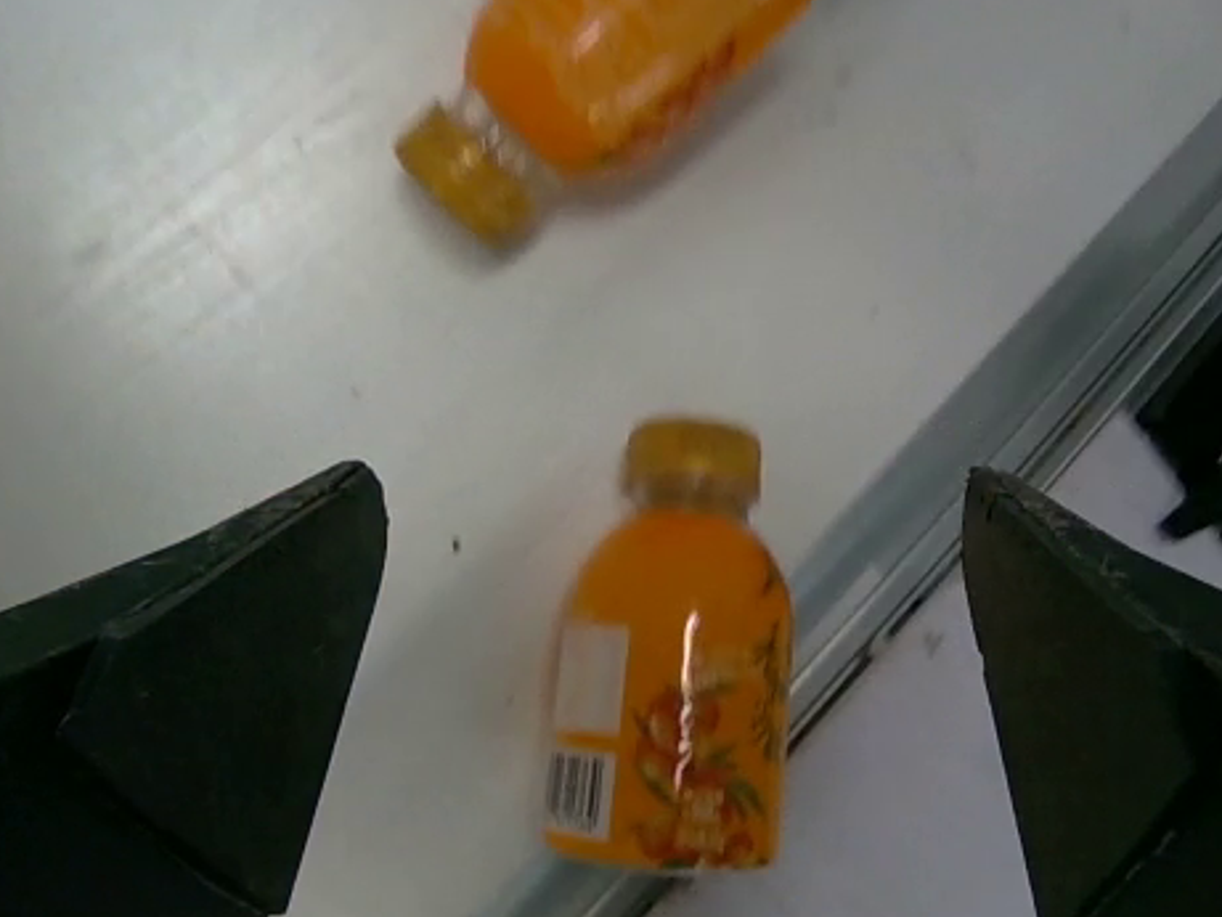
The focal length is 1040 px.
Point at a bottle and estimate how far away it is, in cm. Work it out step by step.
Position in the image: (664, 783)
Endpoints: (657, 869), (691, 420)
Apparent span = sqrt((691 - 657)^2 + (869 - 420)^2) = 450 px
True span ≈ 11.6 cm
Distance from the camera = focal length * true span / apparent span = 1040 * 11.6 / 450 = 26.8 cm
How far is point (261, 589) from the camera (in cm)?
11.0
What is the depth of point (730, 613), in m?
0.270
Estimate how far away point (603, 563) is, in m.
0.281
